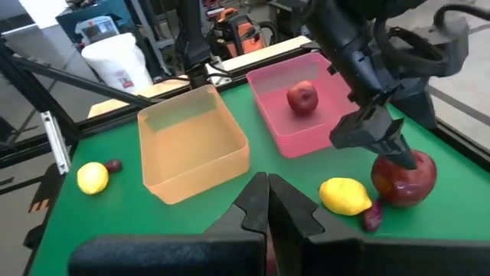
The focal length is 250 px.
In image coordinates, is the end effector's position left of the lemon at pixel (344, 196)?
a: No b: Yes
b
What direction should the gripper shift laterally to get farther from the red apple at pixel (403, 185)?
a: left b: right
a
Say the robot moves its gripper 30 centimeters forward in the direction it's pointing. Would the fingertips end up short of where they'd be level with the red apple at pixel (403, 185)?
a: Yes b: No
b
